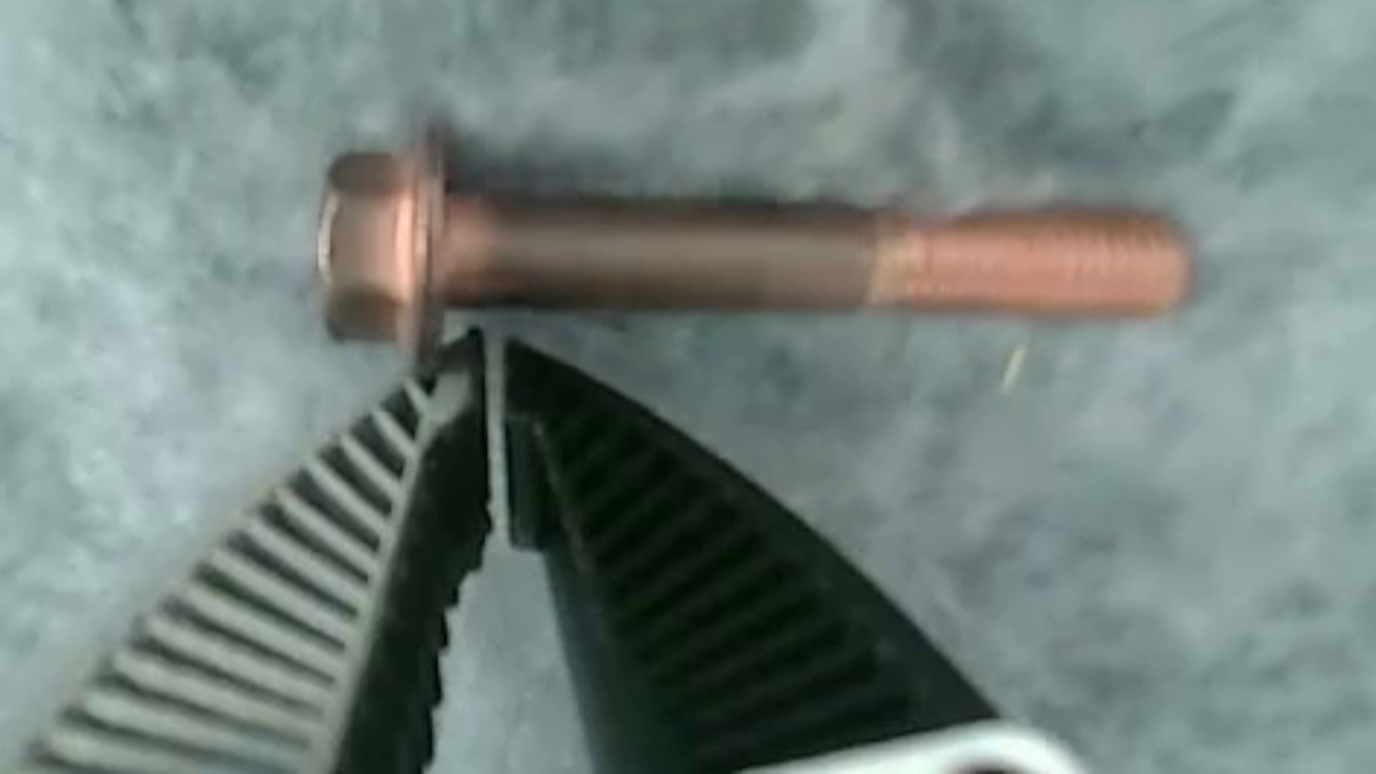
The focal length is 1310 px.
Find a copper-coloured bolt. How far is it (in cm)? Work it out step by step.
Location: (714, 255)
Endpoints: (321, 250), (1076, 207)
Apparent size = sqrt((1076 - 321)**2 + (250 - 207)**2) = 756 px
Real size ~ 6.7 cm
Depth = focal length * real size / apparent size = 1310 * 6.7 / 756 = 11.6 cm
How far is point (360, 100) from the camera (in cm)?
10.8
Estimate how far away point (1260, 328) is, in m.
0.123
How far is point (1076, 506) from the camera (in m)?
0.132
